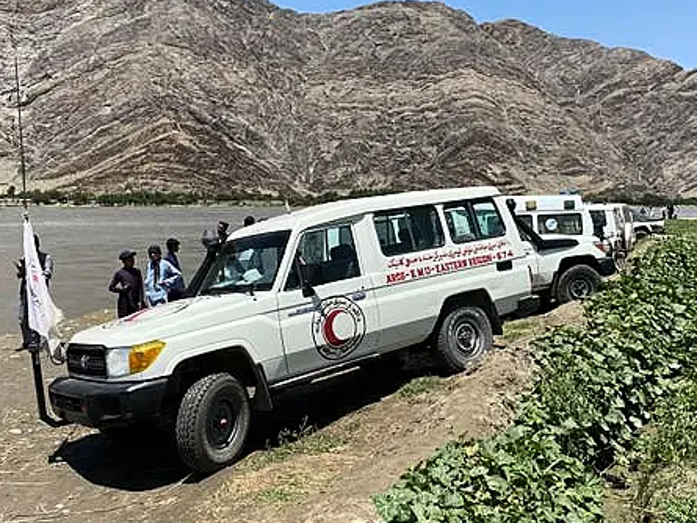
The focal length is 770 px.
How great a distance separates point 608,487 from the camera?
6167mm

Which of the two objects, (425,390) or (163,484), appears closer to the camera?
(163,484)

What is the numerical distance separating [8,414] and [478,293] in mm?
6398

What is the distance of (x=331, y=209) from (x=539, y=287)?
23.9 feet

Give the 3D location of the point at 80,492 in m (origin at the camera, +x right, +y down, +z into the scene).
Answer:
(-2.59, 2.24, 7.71)

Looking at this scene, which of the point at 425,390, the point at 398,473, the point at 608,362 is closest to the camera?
the point at 398,473

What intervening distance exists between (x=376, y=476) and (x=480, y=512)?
2.25 meters

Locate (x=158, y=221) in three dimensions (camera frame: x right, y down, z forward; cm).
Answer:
(-1599, -339, 6647)

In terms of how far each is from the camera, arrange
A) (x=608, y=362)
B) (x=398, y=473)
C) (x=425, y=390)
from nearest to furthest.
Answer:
(x=398, y=473) < (x=608, y=362) < (x=425, y=390)

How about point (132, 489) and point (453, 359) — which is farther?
point (453, 359)

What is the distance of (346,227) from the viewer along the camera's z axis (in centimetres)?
916

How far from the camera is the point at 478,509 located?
4.21 metres

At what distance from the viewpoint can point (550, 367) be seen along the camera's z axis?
7.97 m

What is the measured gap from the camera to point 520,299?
10.8 meters

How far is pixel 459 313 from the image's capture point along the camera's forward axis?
32.8ft

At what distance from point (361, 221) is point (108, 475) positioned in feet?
12.8

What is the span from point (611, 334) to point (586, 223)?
9.25 m

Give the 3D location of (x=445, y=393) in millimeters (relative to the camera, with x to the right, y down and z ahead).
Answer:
(1115, 1514, 8816)

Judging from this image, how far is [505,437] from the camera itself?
17.8 feet

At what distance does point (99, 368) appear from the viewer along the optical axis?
7601 millimetres

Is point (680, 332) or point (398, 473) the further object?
point (680, 332)

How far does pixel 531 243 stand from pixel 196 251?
28346 millimetres

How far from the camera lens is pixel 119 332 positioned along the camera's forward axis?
7.64 metres
